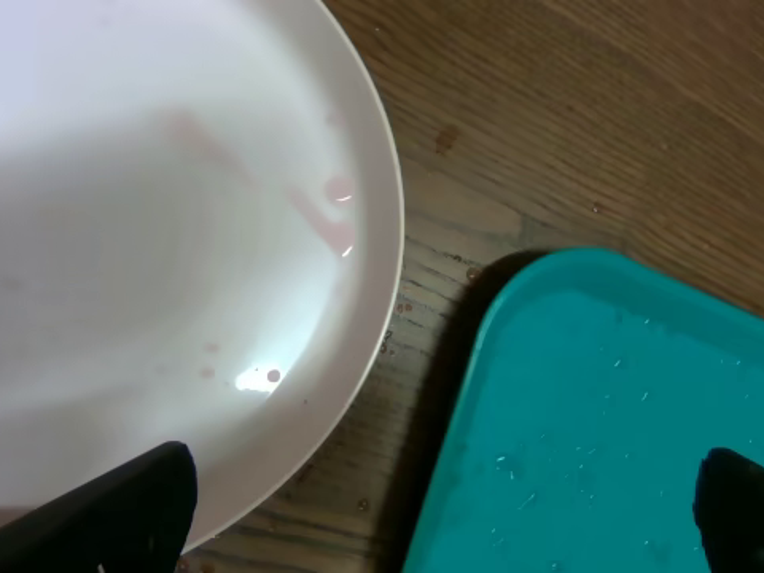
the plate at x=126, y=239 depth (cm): 15.3
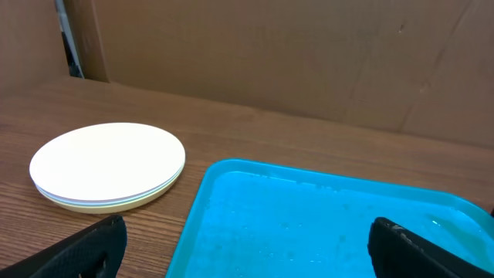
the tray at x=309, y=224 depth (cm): 31.6
